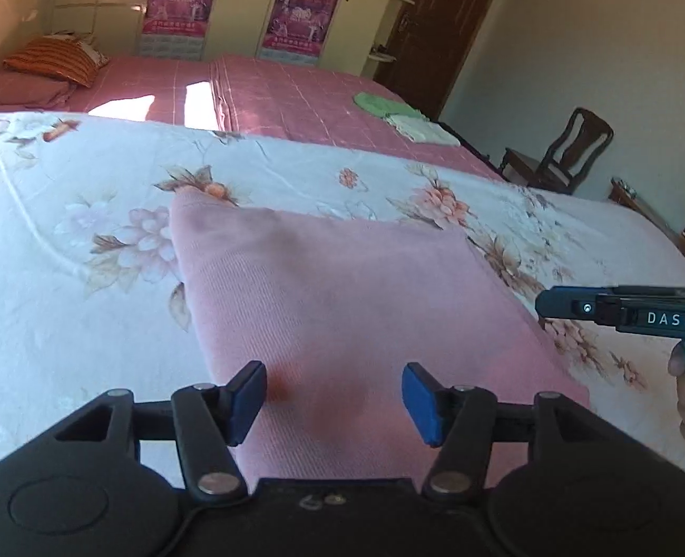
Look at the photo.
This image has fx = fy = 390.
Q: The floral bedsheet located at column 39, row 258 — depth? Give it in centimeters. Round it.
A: Its depth is about 21 centimeters.
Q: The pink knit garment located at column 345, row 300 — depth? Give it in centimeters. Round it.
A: Its depth is about 24 centimeters.
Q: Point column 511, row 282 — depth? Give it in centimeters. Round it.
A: Its depth is about 39 centimeters.
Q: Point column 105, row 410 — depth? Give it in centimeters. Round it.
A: Its depth is about 8 centimeters.
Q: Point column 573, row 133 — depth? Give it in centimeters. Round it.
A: Its depth is about 236 centimeters.
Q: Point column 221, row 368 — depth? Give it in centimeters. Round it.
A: Its depth is about 18 centimeters.
